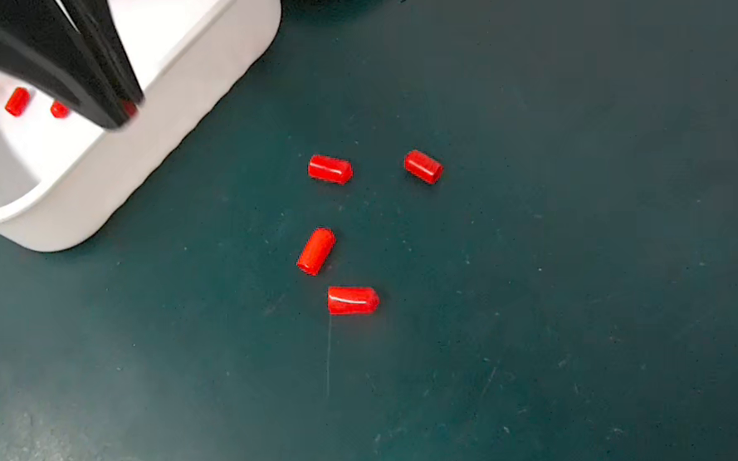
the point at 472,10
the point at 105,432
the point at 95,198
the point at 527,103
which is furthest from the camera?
the point at 472,10

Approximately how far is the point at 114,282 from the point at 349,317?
0.139 metres

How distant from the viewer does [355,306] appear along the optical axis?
29.0 cm

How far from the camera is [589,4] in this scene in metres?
0.373

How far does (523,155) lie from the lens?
0.329 metres

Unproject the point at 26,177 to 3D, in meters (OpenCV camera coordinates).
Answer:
(-0.229, -0.034, 0.336)

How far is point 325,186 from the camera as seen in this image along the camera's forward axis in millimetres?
326

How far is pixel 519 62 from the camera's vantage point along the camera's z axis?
35.7 cm

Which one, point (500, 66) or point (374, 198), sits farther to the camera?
point (500, 66)

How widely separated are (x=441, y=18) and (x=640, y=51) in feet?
0.362

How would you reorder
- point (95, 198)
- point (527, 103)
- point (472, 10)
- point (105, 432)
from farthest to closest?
point (472, 10) > point (527, 103) > point (95, 198) > point (105, 432)

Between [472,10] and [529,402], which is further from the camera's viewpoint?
[472,10]

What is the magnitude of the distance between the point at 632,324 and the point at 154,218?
0.252 meters

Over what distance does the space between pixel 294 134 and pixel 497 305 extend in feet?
0.486

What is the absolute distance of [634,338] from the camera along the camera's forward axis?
0.931ft

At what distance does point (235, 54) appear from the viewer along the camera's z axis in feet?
1.086

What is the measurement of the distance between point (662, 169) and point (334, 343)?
0.184m

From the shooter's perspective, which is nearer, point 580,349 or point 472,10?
point 580,349

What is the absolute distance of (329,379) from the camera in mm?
277

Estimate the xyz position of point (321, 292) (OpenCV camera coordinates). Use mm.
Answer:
(-27, 31, 298)

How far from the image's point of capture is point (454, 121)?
0.341 m

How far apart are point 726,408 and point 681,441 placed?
2.4 centimetres

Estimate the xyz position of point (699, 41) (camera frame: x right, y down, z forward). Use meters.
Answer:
(0.174, -0.096, 0.356)
